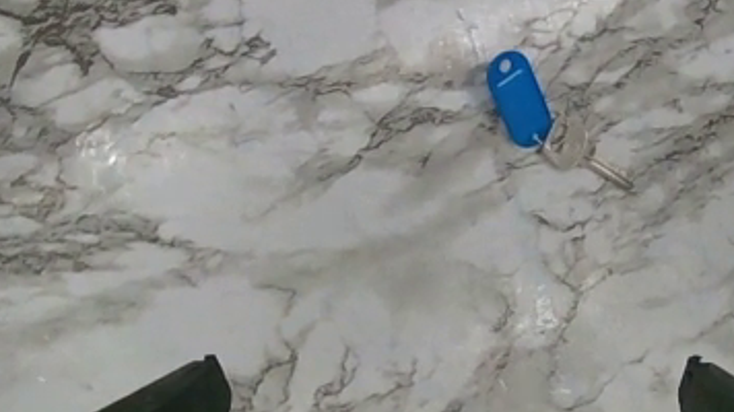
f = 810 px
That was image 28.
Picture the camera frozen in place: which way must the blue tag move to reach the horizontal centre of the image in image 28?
left
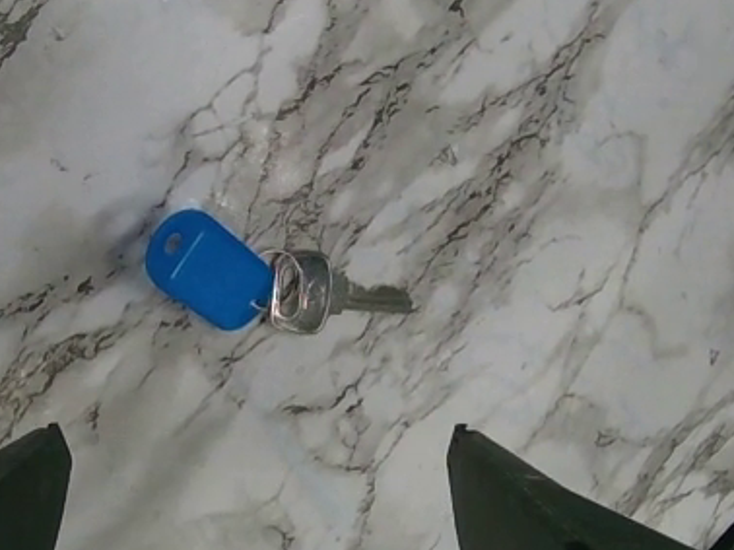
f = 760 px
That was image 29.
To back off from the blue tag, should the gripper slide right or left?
right
